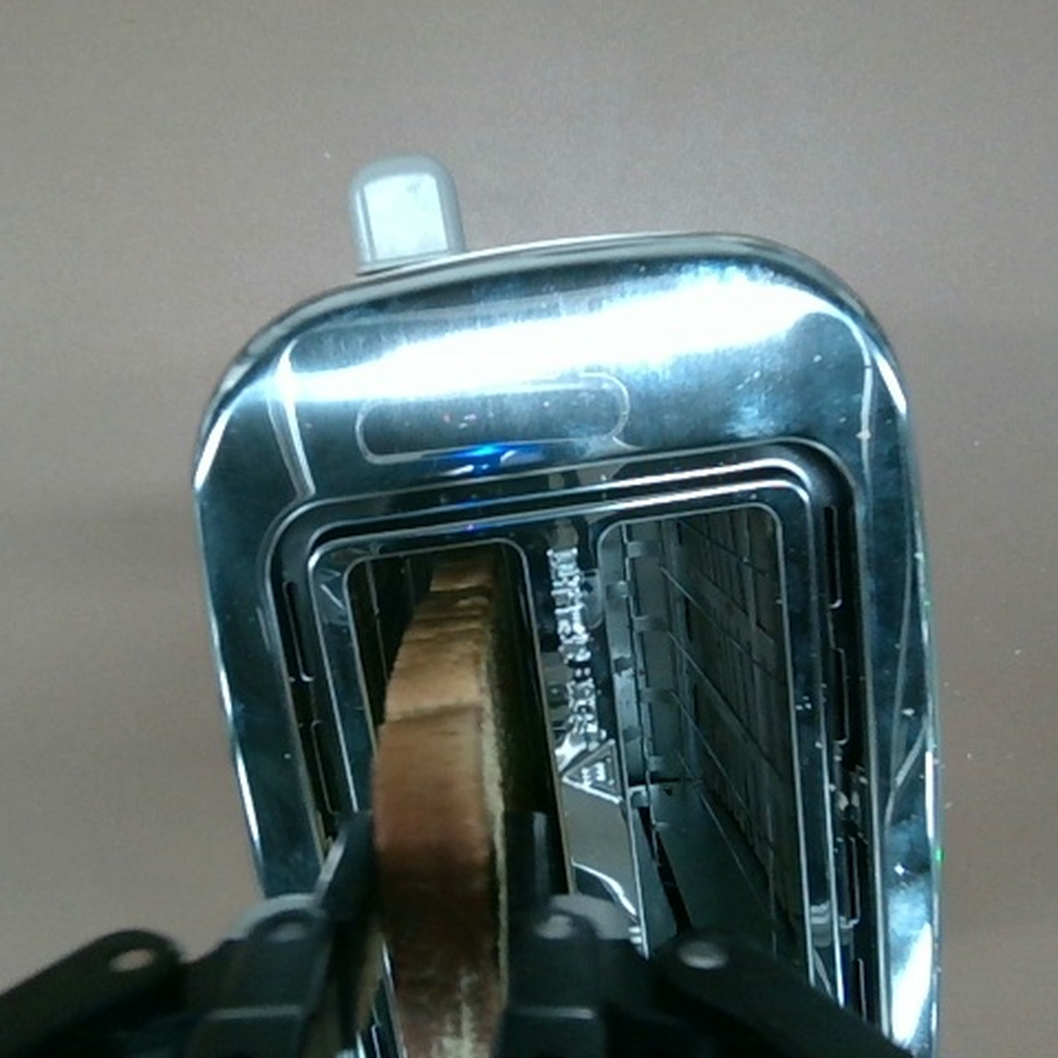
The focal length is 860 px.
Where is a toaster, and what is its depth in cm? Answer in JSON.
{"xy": [655, 417], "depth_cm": 16.5}
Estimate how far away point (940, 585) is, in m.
0.365
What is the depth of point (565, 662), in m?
0.176
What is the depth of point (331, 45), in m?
0.319
